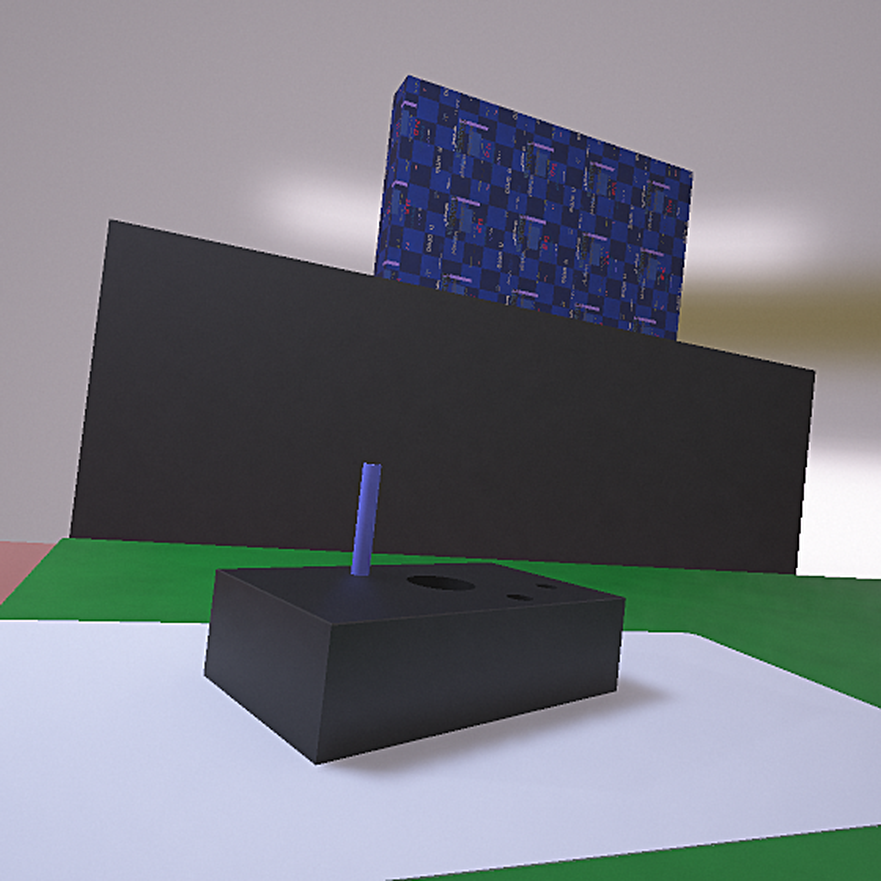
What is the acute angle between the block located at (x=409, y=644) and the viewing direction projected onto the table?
49°

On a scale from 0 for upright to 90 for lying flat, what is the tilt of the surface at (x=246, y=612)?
0°

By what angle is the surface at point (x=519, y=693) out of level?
90°

